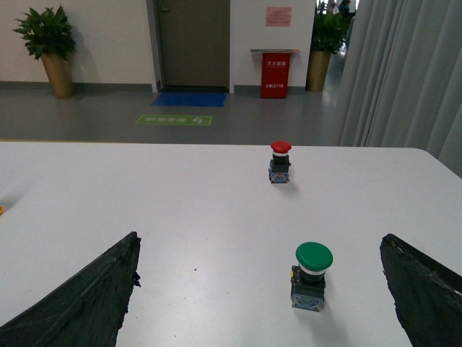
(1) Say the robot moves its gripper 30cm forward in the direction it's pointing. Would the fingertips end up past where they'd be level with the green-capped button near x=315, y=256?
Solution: yep
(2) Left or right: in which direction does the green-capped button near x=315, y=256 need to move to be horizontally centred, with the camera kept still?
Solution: left
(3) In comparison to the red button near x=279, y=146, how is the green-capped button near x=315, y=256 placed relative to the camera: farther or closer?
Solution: closer
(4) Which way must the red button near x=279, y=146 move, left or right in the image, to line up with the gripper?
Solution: left
